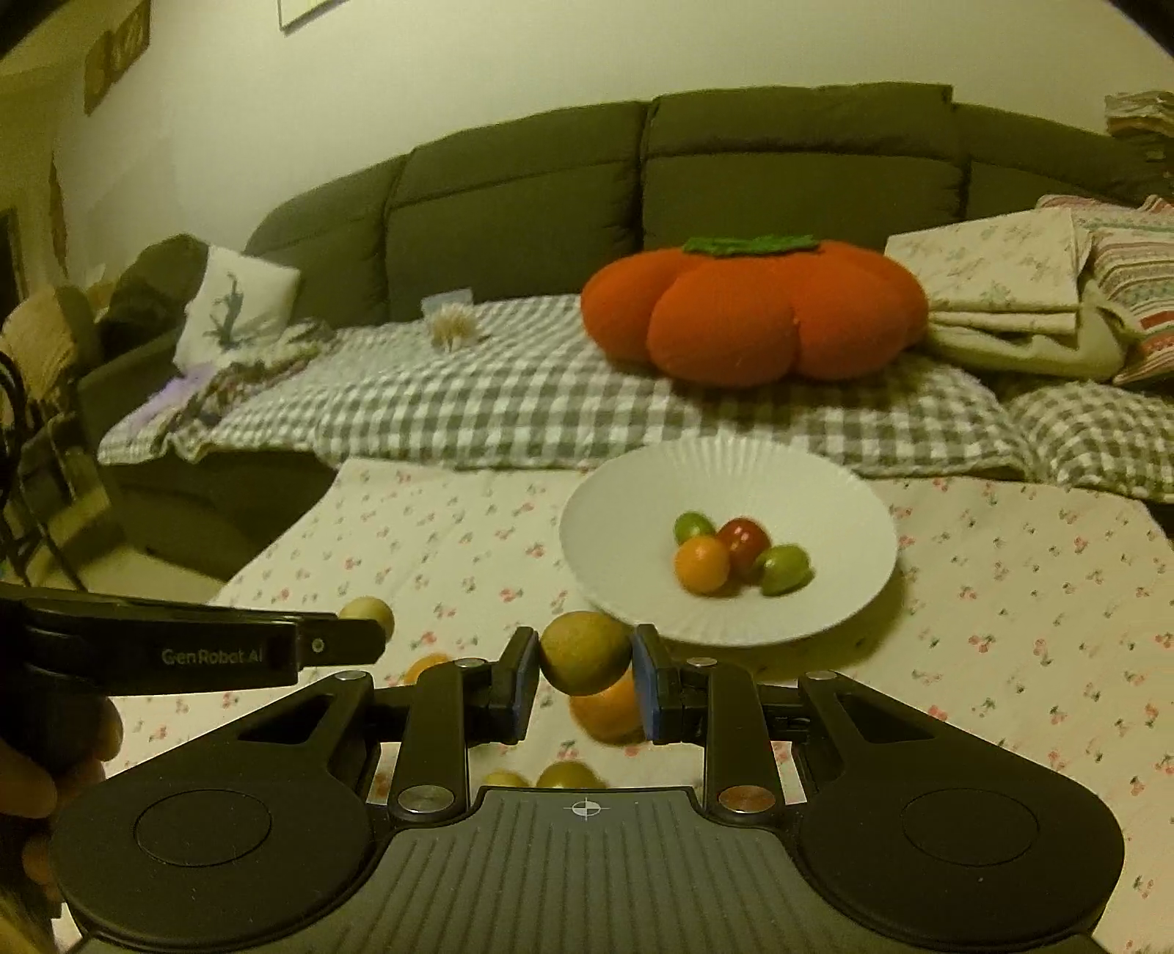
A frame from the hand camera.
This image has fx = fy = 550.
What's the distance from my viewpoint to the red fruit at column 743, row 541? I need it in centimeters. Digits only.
31.4

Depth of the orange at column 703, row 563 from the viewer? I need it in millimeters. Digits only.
307

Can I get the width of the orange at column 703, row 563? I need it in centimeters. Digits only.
3.4

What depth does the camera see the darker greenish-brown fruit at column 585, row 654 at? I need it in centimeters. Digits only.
12.5

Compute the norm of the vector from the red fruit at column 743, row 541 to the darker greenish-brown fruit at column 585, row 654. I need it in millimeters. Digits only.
211

